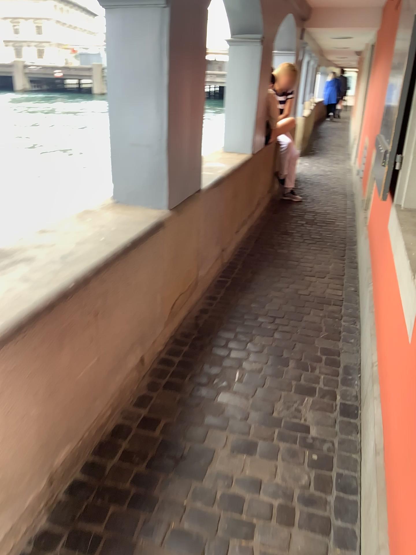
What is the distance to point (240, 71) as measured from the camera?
155 inches

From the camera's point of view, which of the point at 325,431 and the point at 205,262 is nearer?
the point at 325,431

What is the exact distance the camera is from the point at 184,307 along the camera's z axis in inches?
109

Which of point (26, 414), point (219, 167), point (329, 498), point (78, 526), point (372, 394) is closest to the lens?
point (26, 414)

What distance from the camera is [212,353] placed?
2.41 meters

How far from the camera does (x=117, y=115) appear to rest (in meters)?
2.19

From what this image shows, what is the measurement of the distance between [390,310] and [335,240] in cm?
230

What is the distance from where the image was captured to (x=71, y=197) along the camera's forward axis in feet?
7.13

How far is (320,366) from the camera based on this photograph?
7.64ft

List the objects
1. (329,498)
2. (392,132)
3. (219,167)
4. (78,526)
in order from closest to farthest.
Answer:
(78,526), (329,498), (392,132), (219,167)

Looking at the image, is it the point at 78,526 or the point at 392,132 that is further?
the point at 392,132

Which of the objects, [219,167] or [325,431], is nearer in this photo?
[325,431]

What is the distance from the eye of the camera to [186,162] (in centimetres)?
241

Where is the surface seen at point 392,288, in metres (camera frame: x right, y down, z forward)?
(0.85, 0.08, 2.11)

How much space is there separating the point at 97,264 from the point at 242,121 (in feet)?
9.41

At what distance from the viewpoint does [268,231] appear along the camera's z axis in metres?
4.40

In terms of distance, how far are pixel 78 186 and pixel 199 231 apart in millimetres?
861

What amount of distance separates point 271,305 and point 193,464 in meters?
1.44

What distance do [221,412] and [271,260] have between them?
1936 mm

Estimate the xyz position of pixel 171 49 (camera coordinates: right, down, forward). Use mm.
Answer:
(-165, -1016, 2119)

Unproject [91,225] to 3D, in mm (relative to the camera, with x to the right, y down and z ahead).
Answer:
(-513, -203, 2039)

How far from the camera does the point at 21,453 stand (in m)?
1.32

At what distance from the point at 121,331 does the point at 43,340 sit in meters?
0.56
